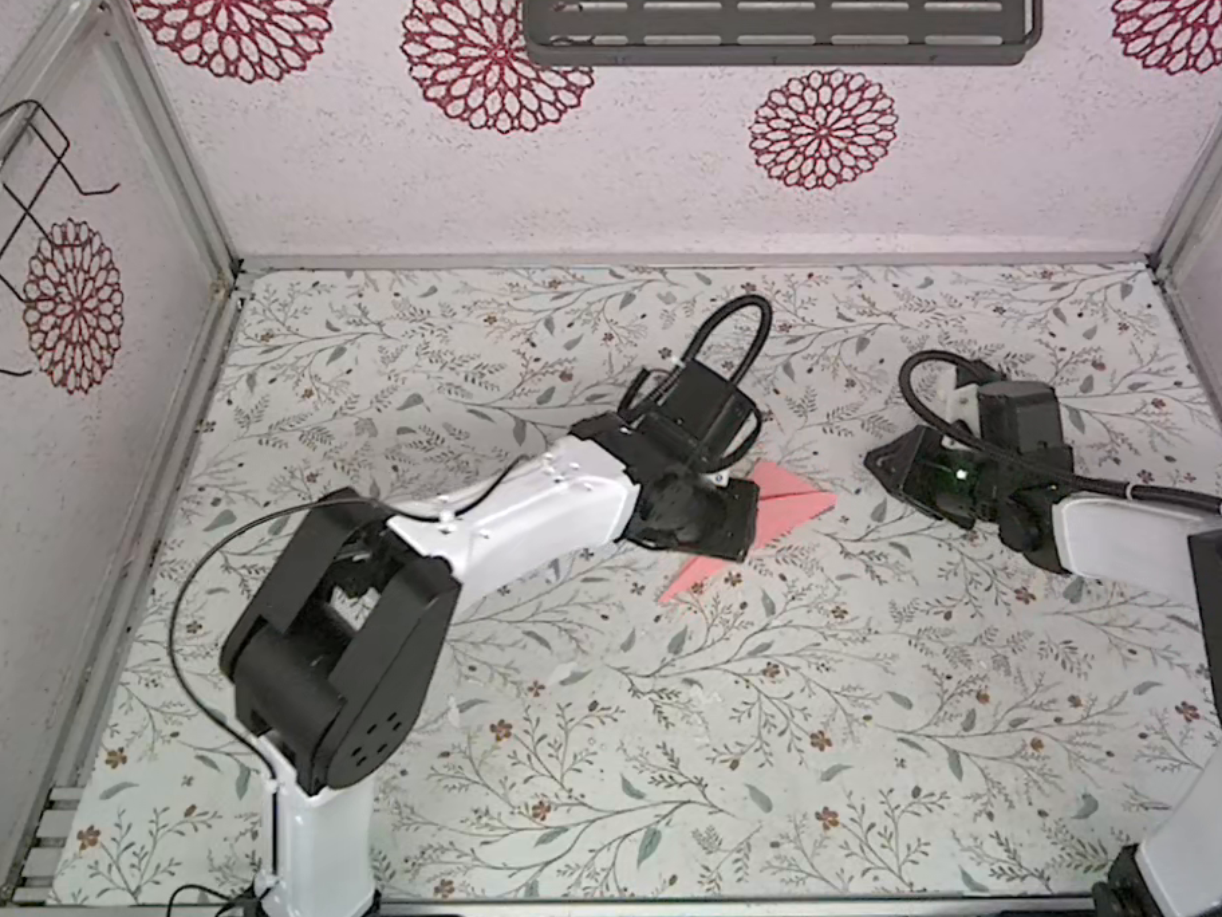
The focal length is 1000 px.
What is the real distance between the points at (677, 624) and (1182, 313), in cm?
78.7
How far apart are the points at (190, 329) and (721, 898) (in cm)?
89.9
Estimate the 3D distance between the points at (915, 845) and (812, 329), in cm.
56.5
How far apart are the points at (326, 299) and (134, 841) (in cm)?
60.6
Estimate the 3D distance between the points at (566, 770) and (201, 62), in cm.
81.1
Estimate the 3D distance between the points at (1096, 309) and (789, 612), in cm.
55.9
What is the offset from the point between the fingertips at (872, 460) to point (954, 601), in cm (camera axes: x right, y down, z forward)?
7.1, 13.1, -3.3
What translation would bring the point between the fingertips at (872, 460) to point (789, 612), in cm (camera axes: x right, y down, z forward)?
-8.8, 13.9, -4.2
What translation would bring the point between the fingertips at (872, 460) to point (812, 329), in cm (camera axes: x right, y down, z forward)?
-2.9, -13.5, 19.2
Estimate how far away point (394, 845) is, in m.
0.82
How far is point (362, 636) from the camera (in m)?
0.49
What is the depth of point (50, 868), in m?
0.81
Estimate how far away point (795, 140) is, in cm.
116.4
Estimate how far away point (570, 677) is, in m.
0.91
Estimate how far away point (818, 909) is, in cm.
79.1
